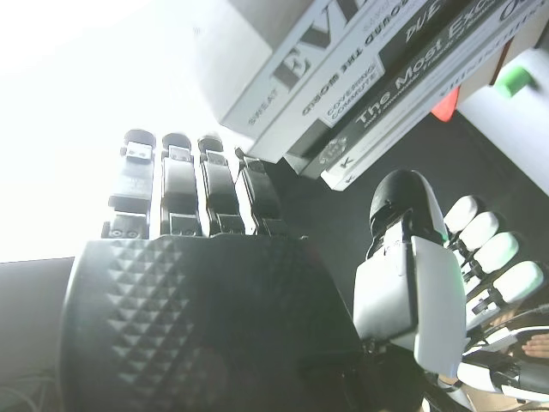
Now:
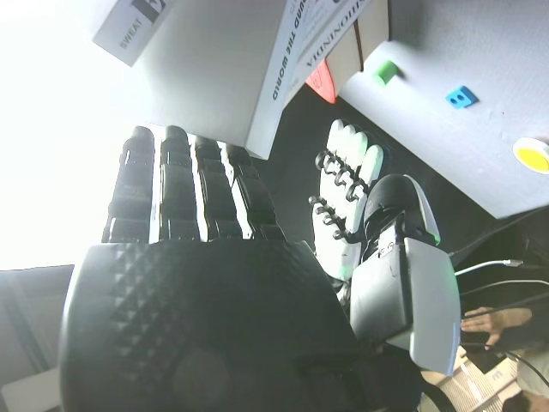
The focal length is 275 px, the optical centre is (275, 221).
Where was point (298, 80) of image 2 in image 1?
[422, 112]
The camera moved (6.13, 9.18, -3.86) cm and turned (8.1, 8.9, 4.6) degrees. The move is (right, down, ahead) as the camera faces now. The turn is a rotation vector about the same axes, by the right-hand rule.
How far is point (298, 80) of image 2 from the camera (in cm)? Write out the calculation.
In image 1: (422, 112)
Lens distortion: small
Without the rotation = (422, 112) rotated by (-8.1, -8.9, -4.6) degrees = (359, 152)
Parallax in y = 152 − 80 = 72 px
Pixels from centre = 152 − 221 = -69 px
Depth = (focal length × move down − pixels from centre × move ahead) / parallax = (275 × 9.18 − (-69) × (-3.86)) / 72 = (2524.5 − 266.34) / 72 = 2258.16 / 72 = 31.4 cm
